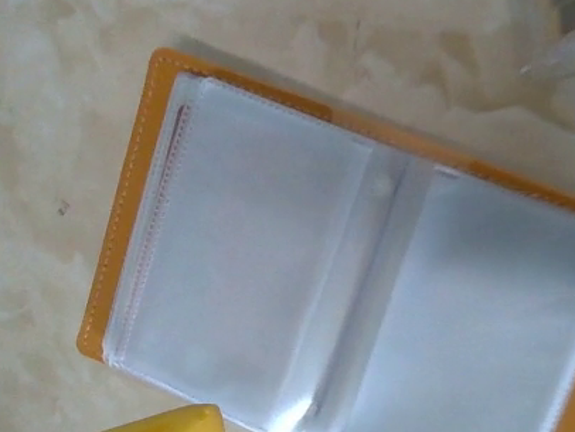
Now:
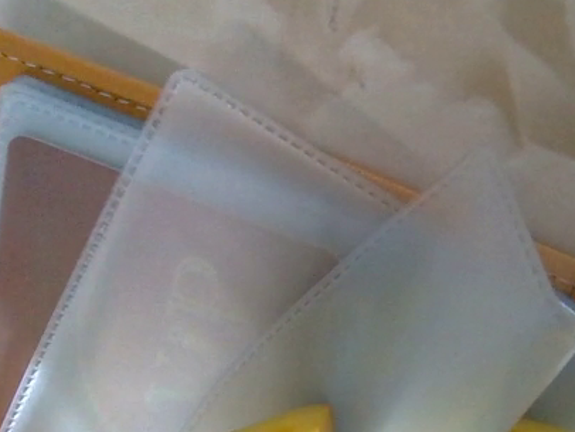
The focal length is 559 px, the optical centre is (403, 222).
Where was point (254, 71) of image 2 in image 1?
[312, 73]
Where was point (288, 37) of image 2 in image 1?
[331, 55]
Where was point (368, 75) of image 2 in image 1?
[372, 73]
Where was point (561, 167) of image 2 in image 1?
[471, 117]
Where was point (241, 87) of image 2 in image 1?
[305, 82]
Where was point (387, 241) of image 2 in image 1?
[381, 154]
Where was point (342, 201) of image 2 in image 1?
[357, 135]
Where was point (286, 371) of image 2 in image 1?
[325, 231]
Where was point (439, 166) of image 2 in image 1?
[409, 120]
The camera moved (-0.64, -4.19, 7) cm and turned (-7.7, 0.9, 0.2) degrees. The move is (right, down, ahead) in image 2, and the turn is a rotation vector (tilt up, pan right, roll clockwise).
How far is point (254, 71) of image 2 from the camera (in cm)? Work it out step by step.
Same point in image 1: (312, 73)
Lens distortion: small
With the camera's turn undone = (312, 73) rotated by (7.7, -0.9, -0.2) degrees = (298, -11)
Parallax in y = -11 - 71 = -82 px
Pixels from centre = -11 - 222 = -233 px
Depth = (focal length × move down - pixels from centre × move ahead) / parallax = (559 × (-4.19) - (-233) × 7) / (-82) = (-2342.21 - (-1631)) / (-82) = -711.21 / (-82) = 8.7 cm
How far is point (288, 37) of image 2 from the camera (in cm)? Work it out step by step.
Same point in image 1: (331, 55)
Lens distortion: small
With the camera's turn undone = (331, 55) rotated by (7.7, -0.9, -0.2) degrees = (317, -31)
Parallax in y = -31 - 37 = -68 px
Pixels from centre = -31 - 222 = -253 px
Depth = (focal length × move down - pixels from centre × move ahead) / parallax = (559 × (-4.19) - (-253) × 7) / (-68) = (-2342.21 - (-1771)) / (-68) = -571.21 / (-68) = 8.4 cm
